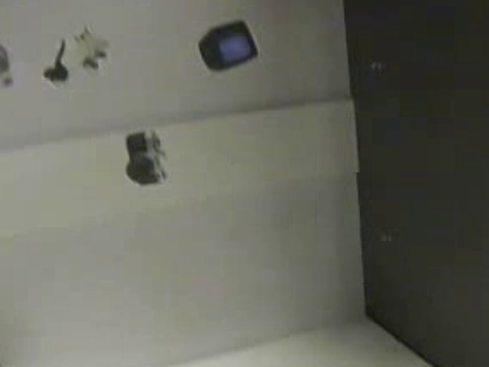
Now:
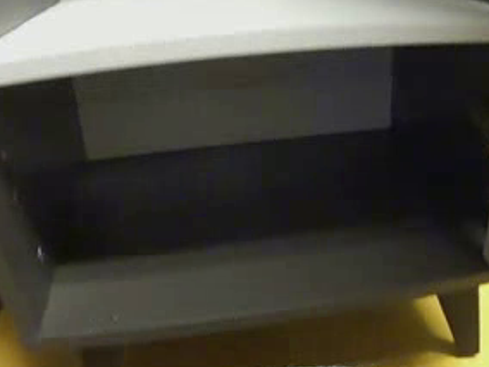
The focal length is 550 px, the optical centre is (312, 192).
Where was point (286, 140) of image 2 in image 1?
out of view
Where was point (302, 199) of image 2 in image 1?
out of view
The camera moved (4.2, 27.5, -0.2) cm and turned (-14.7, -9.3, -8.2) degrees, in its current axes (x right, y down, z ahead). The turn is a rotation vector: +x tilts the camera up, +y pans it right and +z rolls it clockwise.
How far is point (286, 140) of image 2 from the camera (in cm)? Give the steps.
Match in image 1: out of view, so can't triangulate
Depth: about 60.4 cm
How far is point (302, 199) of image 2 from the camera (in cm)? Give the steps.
Match in image 1: out of view, so can't triangulate
Depth: about 49.1 cm
